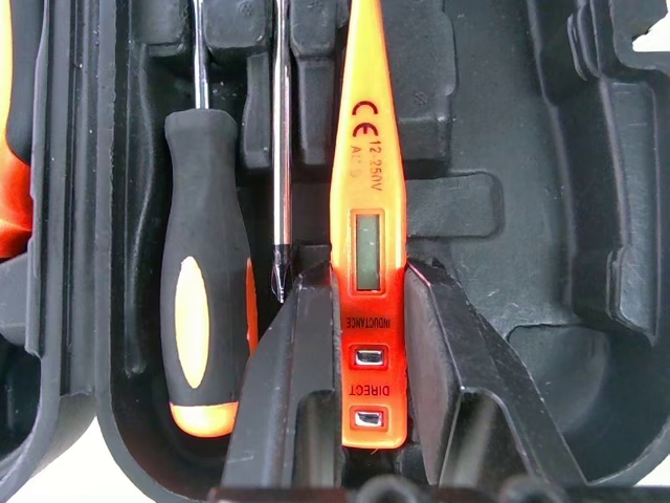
### What depth would a depth sensor at the camera report for the red tester screwdriver located at (366, 241) in cm? A rough figure will do.
9

### I wonder if the spot at pixel (320, 298) is further away from the camera than the spot at pixel (597, 220). Return a boolean.
false

### In this picture, how far from the camera is the spot at pixel (110, 68) in cm? A rough figure will do.
10

### What's the camera's distance to the spot at pixel (434, 99) in cm? A rough figure will do.
10

### Checking: how far is the spot at pixel (482, 405) from my camera right now in cm? A rough figure will do.
6

### how far away is the spot at pixel (156, 327) from the camera in this shot
Give it in cm. A rough figure will do.
11

